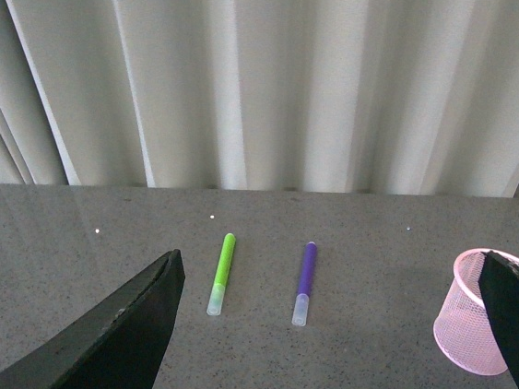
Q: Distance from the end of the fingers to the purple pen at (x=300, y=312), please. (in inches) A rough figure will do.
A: I'd put it at 13 in.
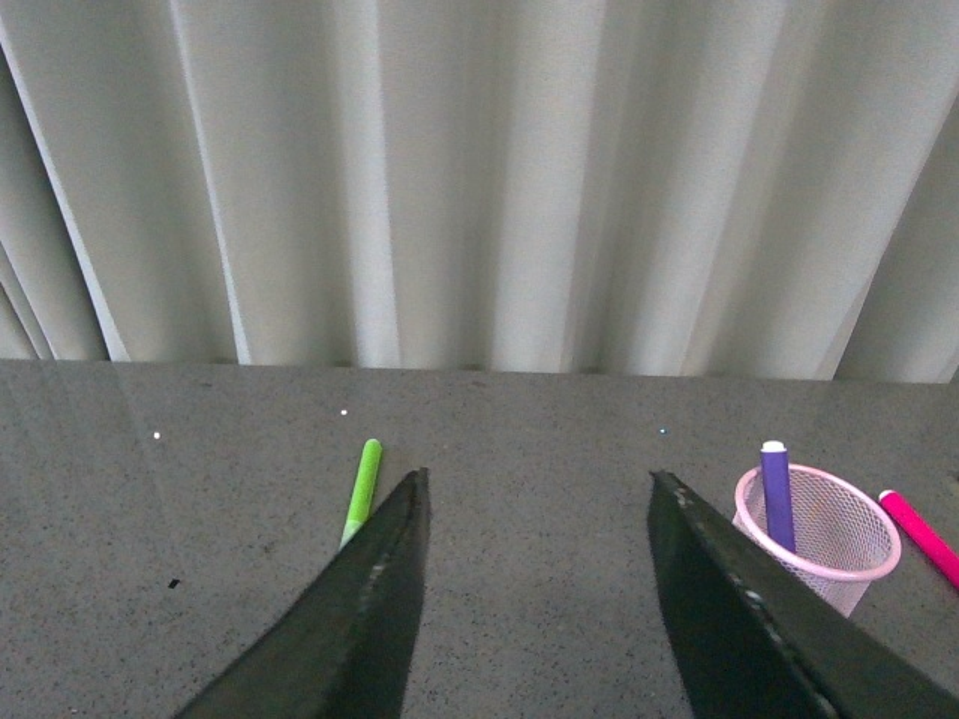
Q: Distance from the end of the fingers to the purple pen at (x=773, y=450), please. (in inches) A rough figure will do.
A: I'd put it at 13 in.
